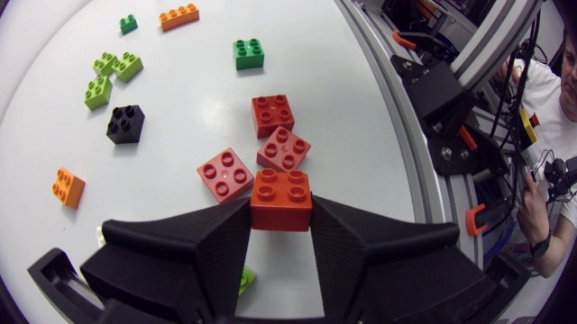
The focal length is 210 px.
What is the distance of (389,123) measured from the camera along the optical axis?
0.21 metres

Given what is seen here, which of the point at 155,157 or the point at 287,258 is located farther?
the point at 155,157

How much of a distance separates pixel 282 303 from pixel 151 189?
0.14 m

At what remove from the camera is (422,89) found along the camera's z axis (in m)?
0.17

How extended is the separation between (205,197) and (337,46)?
0.872ft

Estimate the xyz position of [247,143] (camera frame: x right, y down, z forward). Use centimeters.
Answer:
(-2.7, -0.3, 17.7)

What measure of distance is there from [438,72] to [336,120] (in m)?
0.12

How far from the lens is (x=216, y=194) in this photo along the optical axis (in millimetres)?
134

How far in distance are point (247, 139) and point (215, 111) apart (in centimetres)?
4.4

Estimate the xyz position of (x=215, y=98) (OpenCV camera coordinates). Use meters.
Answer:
(-0.063, -0.048, 0.195)

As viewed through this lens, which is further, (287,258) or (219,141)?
(219,141)

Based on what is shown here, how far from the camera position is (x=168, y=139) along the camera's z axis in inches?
6.61

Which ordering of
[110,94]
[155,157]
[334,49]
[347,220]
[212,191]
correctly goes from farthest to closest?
[334,49], [110,94], [155,157], [212,191], [347,220]

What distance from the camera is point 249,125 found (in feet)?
0.61

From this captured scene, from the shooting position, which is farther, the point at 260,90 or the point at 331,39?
the point at 331,39

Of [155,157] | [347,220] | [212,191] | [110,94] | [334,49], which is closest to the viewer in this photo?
[347,220]

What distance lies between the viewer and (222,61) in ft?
0.72

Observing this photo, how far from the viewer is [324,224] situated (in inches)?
3.07

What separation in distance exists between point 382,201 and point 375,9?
13.54 inches

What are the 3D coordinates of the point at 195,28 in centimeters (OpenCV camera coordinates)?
(-12.5, -17.7, 25.2)

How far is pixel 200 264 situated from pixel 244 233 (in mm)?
52

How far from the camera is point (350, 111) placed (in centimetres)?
21.1

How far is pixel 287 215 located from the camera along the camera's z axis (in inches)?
4.12
